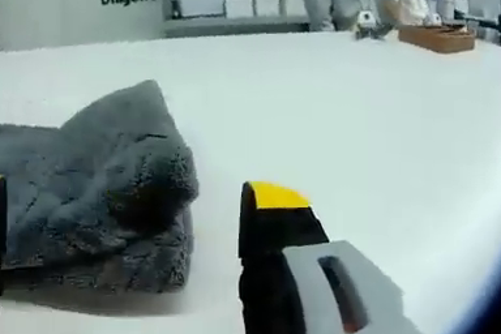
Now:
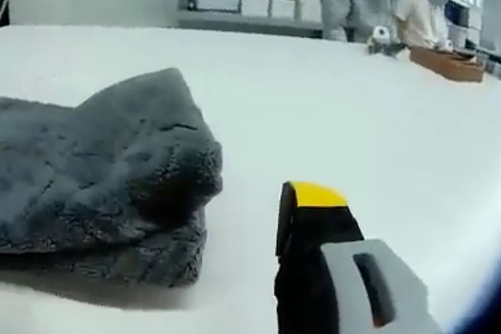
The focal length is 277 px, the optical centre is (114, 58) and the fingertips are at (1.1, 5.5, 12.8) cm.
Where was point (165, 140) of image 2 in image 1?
[138, 150]
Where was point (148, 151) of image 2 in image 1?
[123, 163]
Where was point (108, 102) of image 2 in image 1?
[89, 119]
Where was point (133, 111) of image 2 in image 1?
[111, 126]
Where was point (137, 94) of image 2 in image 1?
[114, 109]
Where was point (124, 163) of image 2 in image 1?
[103, 177]
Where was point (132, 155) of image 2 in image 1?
[110, 168]
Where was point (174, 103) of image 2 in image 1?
[147, 114]
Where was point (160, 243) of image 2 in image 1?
[143, 250]
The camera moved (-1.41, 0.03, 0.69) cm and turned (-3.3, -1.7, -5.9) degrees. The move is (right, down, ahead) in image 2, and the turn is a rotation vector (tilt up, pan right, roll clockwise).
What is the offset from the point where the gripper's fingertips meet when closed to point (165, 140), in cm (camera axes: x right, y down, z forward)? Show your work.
Match in image 1: (138, 150)
Lens distortion: small
Without the rotation = (138, 150) rotated by (3.3, 1.7, 5.9) degrees = (137, 135)
Shift in x = 137 - 165 = -28 px
Pixels from centre = 137 - 114 = 23 px
Depth = (focal length * move right - pixels from centre * move ahead) / shift = (277 * (-1.41) - 23 * 0.69) / (-28) = (-390.57 - 15.87) / (-28) = -406.44 / (-28) = 14.5 cm
Right of the camera ≈ 2.7 cm
Down from the camera ≈ 4.5 cm
From the fingertips = (right, down, depth) - fingertips = (2.7, 4.5, 14.5) - (1.1, 5.5, 12.8) = (1.6, -1.0, 1.7) cm
Between the fingers? no
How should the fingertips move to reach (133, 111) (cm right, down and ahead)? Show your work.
Match in image 1: (111, 126)
Lens distortion: small
Without the rotation = (111, 126) rotated by (3.3, 1.7, 5.9) degrees = (113, 109)
Shift in x = 113 - 133 = -20 px
Pixels from centre = 113 - 114 = -1 px
Depth = (focal length * move right - pixels from centre * move ahead) / shift = (277 * (-1.41) - (-1) * 0.69) / (-20) = (-390.57 - (-0.69)) / (-20) = -389.88 / (-20) = 19.5 cm
Right of the camera = (x - centre x) * depth / focal length = (133 - 114) * 19.5 / 277 = 1.3 cm
Down from the camera = (y - centre y) * depth / focal length = (111 - 58) * 19.5 / 277 = 3.7 cm
From the fingertips = (right, down, depth) - fingertips = (1.3, 3.7, 19.5) - (1.1, 5.5, 12.8) = (0.2, -1.8, 6.7) cm
Between the fingers? no
